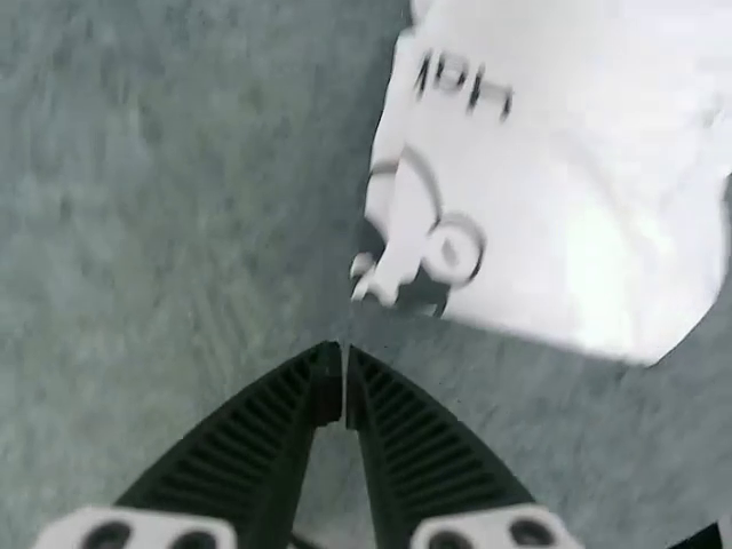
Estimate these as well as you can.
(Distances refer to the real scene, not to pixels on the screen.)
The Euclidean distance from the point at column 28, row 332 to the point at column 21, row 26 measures 141 mm.
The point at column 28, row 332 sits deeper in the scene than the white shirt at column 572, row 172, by 51 mm.
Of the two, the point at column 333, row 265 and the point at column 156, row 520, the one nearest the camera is the point at column 156, row 520.
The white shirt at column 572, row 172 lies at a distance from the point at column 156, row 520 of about 186 mm.
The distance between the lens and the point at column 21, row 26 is 226 mm.
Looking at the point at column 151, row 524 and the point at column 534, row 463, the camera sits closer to the point at column 151, row 524.
